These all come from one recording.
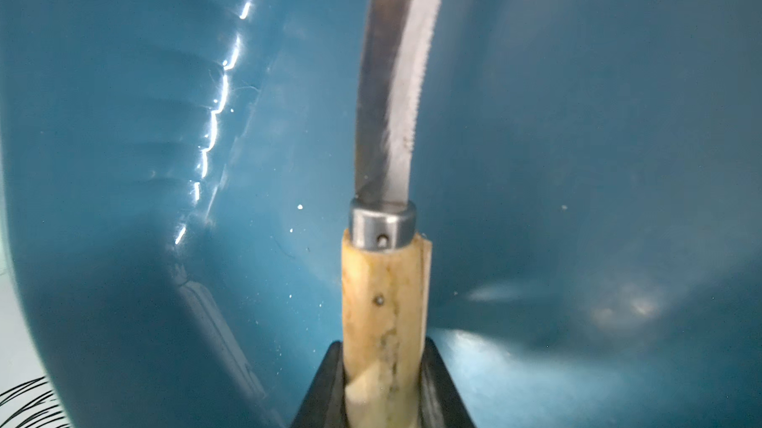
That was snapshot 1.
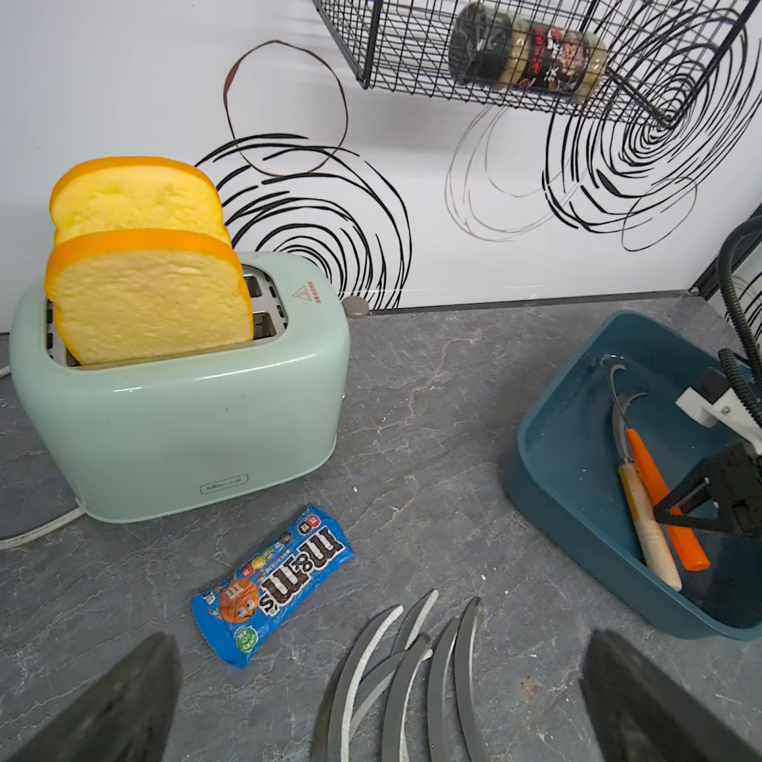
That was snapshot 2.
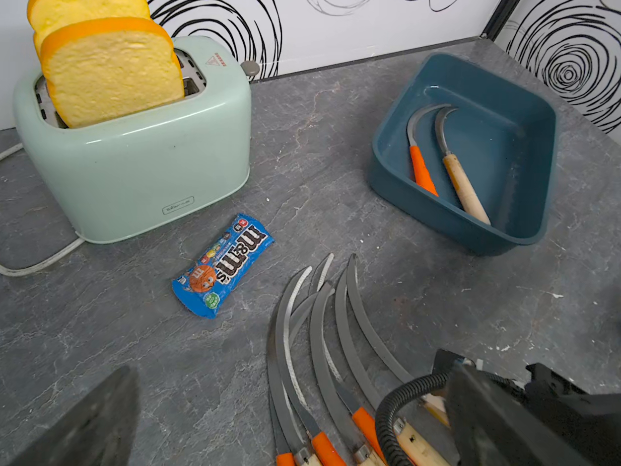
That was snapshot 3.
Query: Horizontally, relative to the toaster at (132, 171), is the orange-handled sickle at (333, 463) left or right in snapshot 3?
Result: Right.
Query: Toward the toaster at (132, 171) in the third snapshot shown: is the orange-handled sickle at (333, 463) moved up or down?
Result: Up.
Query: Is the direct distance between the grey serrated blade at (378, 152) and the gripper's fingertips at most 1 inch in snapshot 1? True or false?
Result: False.
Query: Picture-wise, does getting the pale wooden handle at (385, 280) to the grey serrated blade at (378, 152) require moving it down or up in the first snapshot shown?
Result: Up.
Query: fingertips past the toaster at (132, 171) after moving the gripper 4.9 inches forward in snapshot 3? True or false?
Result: False.
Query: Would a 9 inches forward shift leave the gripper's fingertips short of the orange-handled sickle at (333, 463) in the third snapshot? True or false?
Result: False.
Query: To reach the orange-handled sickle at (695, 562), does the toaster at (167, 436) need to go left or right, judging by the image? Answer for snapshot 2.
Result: Right.
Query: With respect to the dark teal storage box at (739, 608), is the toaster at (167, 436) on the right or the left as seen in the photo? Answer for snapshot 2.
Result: Left.
